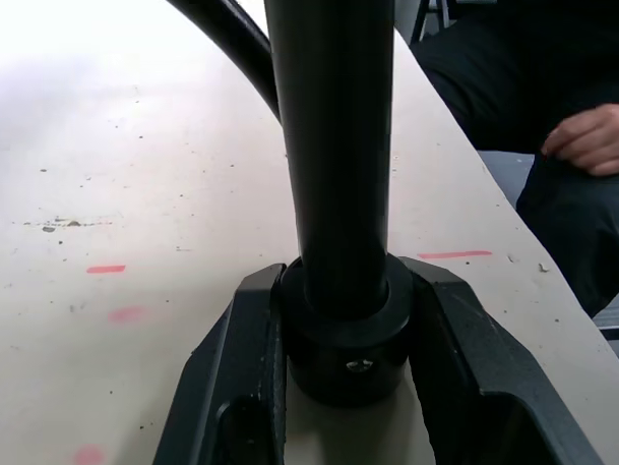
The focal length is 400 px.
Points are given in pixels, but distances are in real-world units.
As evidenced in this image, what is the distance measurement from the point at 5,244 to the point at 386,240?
120 millimetres

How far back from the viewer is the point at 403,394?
0.290 ft

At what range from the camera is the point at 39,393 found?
8.8 centimetres

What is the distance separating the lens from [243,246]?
0.396 feet

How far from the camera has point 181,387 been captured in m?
0.061

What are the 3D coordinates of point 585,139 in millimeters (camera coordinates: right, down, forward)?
(353, -118, 510)

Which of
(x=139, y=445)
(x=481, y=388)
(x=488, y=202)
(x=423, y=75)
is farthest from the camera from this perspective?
(x=423, y=75)

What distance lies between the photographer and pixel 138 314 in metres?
0.103

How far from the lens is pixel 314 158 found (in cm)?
6.0

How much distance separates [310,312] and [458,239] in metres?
0.068

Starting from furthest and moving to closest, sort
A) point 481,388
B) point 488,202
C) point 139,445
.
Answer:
1. point 488,202
2. point 139,445
3. point 481,388

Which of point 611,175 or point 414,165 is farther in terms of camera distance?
point 611,175

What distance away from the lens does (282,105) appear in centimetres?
6.1

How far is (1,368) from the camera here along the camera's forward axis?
92 millimetres

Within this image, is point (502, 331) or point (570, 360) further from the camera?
point (570, 360)

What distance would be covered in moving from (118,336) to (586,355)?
113 millimetres

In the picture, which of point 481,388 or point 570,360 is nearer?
point 481,388

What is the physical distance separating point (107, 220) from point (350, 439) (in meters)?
0.100

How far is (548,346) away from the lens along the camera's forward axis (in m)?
0.097

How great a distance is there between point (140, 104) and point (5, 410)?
145 mm

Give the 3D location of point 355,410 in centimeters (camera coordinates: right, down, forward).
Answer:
(1.0, 3.8, 8.6)

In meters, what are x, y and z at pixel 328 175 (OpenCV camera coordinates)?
(0.003, -0.009, 0.061)

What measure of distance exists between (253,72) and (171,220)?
69 millimetres
